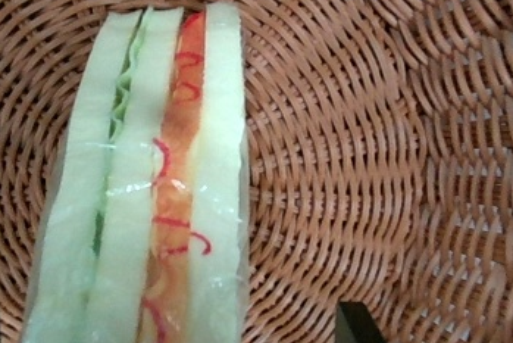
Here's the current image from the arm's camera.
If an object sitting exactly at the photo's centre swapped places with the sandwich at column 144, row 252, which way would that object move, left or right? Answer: left
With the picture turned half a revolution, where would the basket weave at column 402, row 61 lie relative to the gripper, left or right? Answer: left
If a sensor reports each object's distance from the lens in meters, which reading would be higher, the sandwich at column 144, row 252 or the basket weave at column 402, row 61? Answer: the basket weave
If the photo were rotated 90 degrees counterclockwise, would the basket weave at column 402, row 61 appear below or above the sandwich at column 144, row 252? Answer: above
